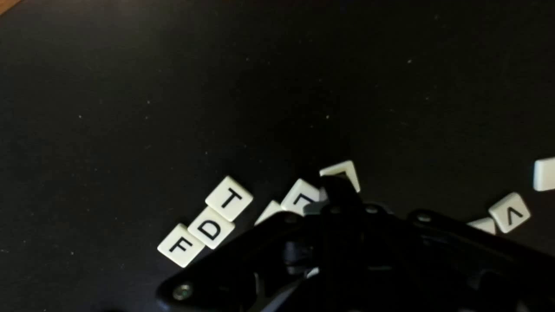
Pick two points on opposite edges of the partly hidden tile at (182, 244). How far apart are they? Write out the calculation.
Actual size ≈ 1.9 cm
Edge pixels: (169, 258), (191, 235)
Size in the image = √((191 − 169)² + (258 − 235)²) = 32 px
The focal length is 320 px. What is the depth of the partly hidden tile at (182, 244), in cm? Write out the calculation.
Distance = focal length × actual size / size in the image = 320 × 1.9 / 32 = 19.0 cm
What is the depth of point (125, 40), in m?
0.150
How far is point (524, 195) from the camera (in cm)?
19.1
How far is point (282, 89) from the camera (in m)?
0.163
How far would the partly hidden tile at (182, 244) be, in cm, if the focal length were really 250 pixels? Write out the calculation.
Distance = focal length × actual size / size in the image = 250 × 1.9 / 32 = 14.8 cm
